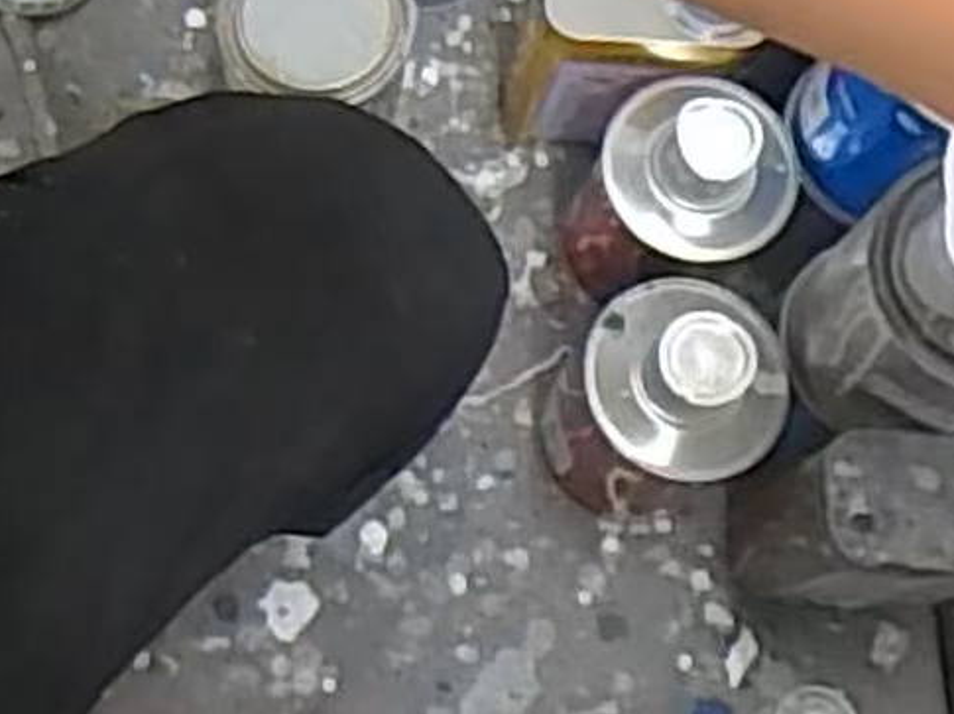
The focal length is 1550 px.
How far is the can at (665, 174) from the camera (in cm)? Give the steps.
Opposite edges: (558, 234), (799, 166)
Actual size: about 13.7 cm
Size in the image = sqrt((799 - 558)^2 + (234 - 166)^2) = 250 px
Depth = focal length * actual size / size in the image = 1550 * 13.7 / 250 = 84.9 cm
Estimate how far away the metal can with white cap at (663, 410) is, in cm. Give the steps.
Opposite edges: (540, 401), (789, 401)
Actual size: about 13.0 cm
Size in the image = 789 - 540 = 249 px
Depth = focal length * actual size / size in the image = 1550 * 13.0 / 249 = 80.9 cm
